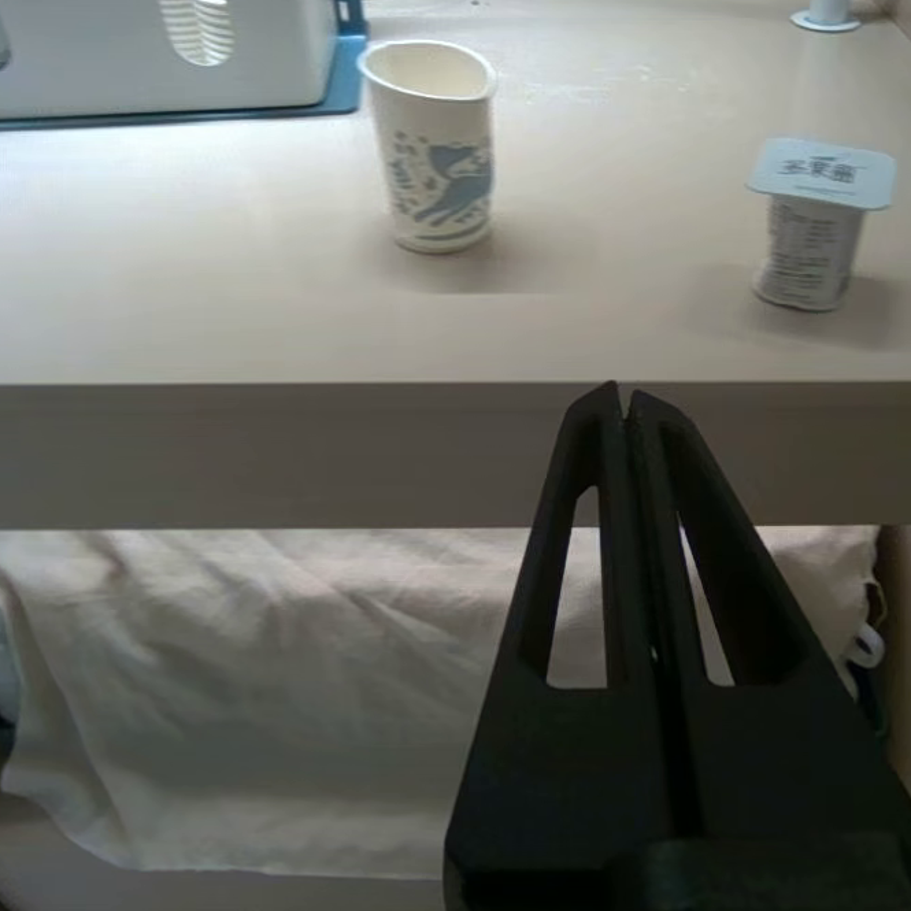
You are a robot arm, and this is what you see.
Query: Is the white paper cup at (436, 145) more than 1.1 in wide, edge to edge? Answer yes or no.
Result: Yes
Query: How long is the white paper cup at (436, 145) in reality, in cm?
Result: 10.8 cm
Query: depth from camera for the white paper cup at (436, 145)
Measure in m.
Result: 0.422 m
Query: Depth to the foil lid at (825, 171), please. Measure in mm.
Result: 403 mm
